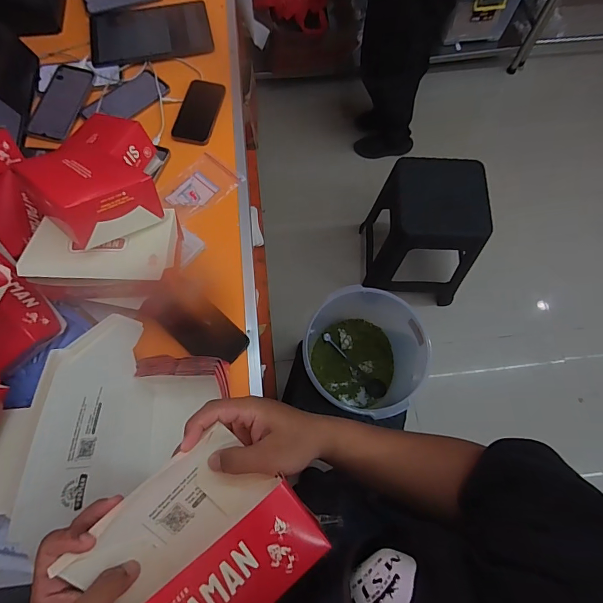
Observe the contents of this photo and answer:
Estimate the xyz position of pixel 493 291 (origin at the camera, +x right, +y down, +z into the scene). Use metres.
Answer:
(1.007, -0.053, 2.070)

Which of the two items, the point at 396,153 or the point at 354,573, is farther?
the point at 396,153

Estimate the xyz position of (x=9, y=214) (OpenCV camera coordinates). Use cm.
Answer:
(-45.9, -13.6, 62.1)

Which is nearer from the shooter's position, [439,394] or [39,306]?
[39,306]

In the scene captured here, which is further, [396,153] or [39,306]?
[396,153]

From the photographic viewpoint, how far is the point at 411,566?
0.882ft

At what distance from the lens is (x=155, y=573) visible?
367 millimetres

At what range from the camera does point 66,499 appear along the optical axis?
17.28 inches

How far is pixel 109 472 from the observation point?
0.494 meters

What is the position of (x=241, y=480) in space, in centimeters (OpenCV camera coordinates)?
(-5.9, 17.6, 38.8)

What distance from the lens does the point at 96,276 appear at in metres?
0.490

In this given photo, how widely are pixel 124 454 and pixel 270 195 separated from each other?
1.597m

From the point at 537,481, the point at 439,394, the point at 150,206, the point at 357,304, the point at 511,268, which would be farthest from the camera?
the point at 511,268

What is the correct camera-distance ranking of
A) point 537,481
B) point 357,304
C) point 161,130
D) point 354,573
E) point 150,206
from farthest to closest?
point 357,304, point 161,130, point 150,206, point 537,481, point 354,573

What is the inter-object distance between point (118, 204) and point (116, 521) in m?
0.344

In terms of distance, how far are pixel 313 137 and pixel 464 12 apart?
2.567ft

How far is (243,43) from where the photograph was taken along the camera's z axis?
1.292 meters

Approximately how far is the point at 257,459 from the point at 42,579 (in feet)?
0.630

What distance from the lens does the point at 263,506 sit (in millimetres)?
294

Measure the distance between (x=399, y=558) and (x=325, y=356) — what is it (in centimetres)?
65.2

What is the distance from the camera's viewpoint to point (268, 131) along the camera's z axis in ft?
6.170

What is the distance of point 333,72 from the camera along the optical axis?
1775 mm

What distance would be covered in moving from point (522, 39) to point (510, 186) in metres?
0.640
